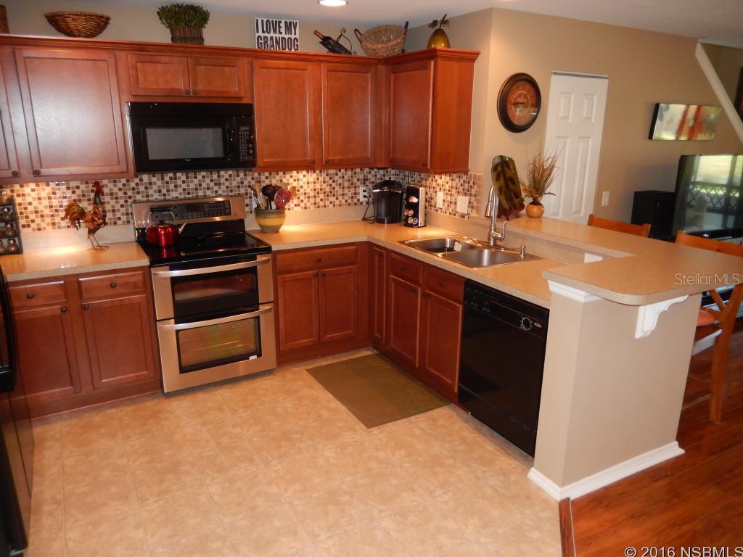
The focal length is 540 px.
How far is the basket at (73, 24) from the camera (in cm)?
320.2
